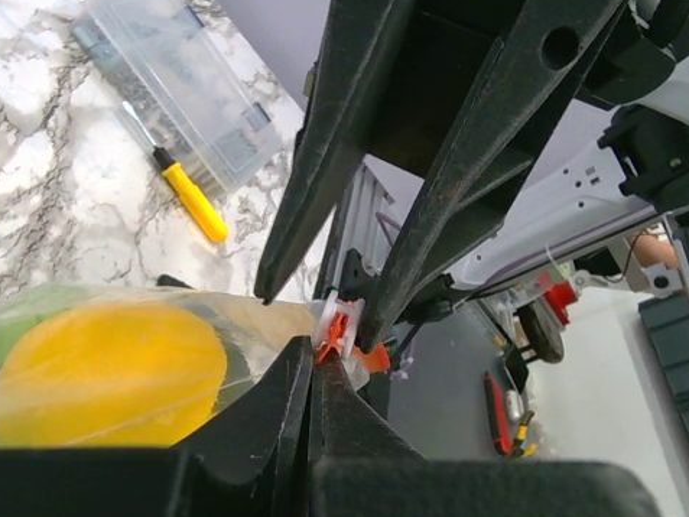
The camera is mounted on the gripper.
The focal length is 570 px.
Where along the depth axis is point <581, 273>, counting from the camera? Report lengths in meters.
Approx. 1.251m.
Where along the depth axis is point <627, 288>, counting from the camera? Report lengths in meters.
Approx. 1.119m.
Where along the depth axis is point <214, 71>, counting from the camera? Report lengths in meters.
Approx. 0.585m.
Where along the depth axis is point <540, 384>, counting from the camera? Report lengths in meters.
Approx. 2.671m.
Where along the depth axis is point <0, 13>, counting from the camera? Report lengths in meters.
Approx. 0.442m.
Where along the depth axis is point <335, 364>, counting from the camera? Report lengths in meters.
Approx. 0.122m.
